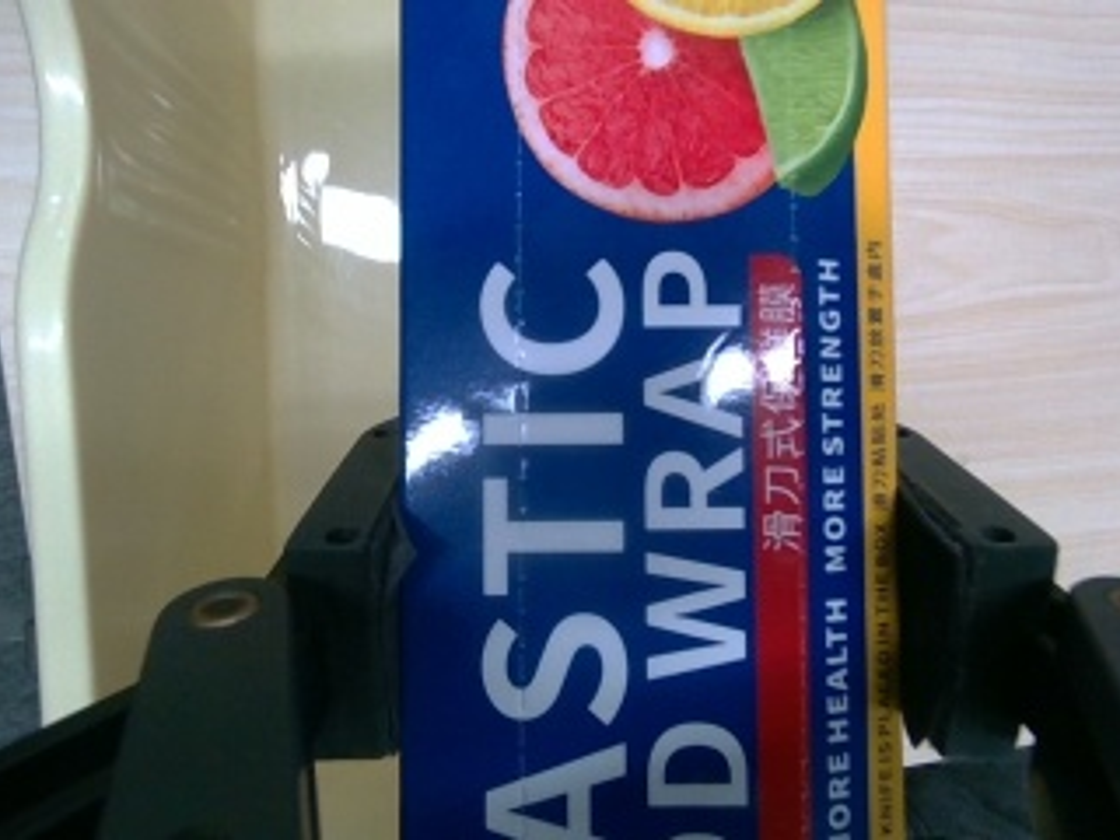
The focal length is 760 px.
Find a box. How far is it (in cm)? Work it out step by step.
Position in the image: (652, 414)
Edge pixels: (404, 419), (894, 419)
Span in pixels = 894 - 404 = 490 px
Actual span ≈ 5.3 cm
Depth = focal length × actual span / span in pixels = 760 × 5.3 / 490 = 8.2 cm
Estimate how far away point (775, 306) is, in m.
0.083
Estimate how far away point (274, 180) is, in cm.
29.3
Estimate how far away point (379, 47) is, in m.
0.297
